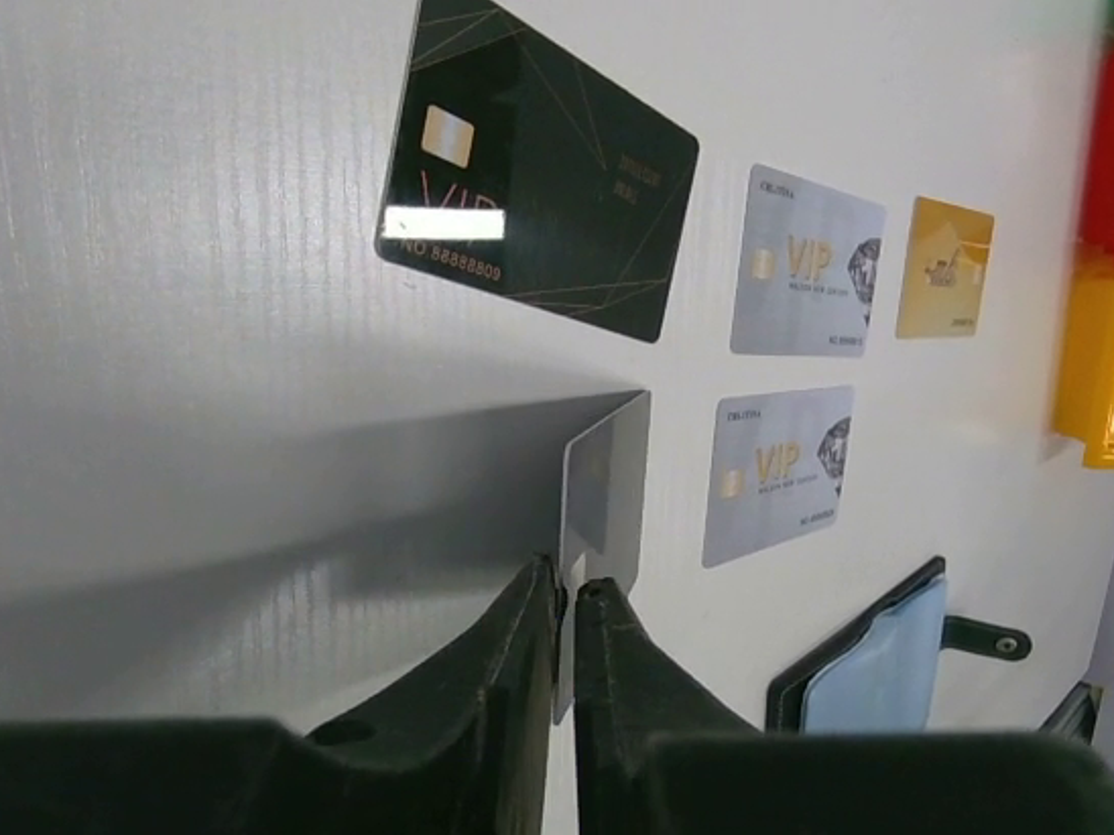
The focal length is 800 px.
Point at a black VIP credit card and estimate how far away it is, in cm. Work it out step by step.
Position in the image: (539, 185)
Edges: (500, 296), (575, 59)
Size in pixels = sqrt((575 - 500)**2 + (296 - 59)**2) = 249 px
True size ~ 5.4 cm
Distance from the camera = focal length * true size / size in pixels = 800 * 5.4 / 249 = 17.3 cm
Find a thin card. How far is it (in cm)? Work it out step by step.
Position in the image: (950, 242)
Edges: (937, 336), (955, 206)
Size in pixels = sqrt((955 - 937)**2 + (336 - 206)**2) = 131 px
True size ~ 5.4 cm
Distance from the camera = focal length * true size / size in pixels = 800 * 5.4 / 131 = 33.0 cm
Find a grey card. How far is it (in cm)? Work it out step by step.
Position in the image: (779, 443)
Edges: (771, 545), (786, 392)
Size in pixels = sqrt((786 - 771)**2 + (545 - 392)**2) = 154 px
True size ~ 5.4 cm
Distance from the camera = focal length * true size / size in pixels = 800 * 5.4 / 154 = 28.1 cm
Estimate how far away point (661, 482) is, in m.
0.226
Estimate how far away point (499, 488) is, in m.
0.184
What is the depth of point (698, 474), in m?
0.238
